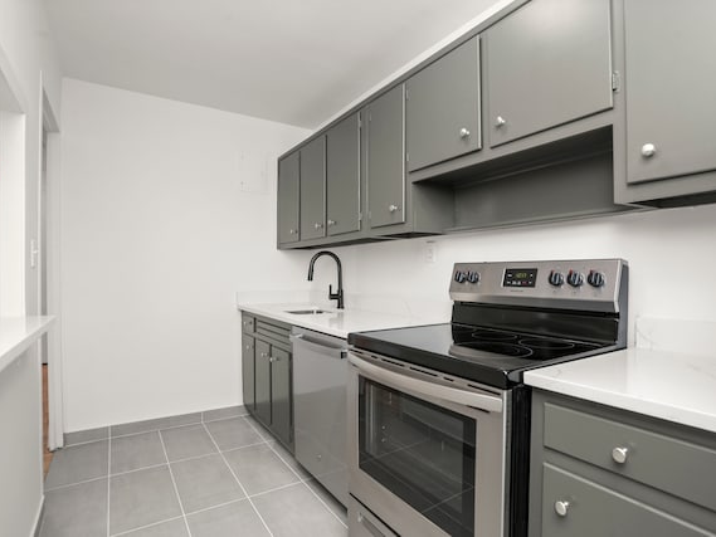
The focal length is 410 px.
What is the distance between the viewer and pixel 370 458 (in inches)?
61.6

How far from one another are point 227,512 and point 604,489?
1713 mm

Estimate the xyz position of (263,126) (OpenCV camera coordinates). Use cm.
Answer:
(-79, -119, 346)

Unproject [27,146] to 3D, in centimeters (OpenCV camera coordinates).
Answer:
(-136, -50, 173)

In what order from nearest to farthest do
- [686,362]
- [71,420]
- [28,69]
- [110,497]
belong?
[686,362], [28,69], [110,497], [71,420]

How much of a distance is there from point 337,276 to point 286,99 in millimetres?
1377

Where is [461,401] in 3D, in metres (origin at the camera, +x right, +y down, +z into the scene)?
(0.29, 0.37, 1.13)

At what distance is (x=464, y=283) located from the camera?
1901 mm

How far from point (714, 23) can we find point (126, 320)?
3.32 metres

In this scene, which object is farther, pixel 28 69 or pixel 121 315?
pixel 121 315

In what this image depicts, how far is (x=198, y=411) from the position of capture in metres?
3.15

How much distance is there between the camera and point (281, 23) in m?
2.12

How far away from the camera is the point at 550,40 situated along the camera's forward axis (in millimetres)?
1341

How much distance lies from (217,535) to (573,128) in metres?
2.12

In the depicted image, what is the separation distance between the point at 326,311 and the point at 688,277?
7.16 feet

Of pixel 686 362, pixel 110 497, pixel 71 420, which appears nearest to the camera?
pixel 686 362

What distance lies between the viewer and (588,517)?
911 mm

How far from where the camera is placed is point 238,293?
10.8 ft

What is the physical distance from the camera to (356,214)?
2363mm

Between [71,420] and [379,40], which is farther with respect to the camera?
[71,420]

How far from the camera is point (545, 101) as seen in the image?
4.44 feet

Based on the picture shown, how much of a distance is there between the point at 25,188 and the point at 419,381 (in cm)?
174

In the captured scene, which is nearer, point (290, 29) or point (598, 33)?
point (598, 33)
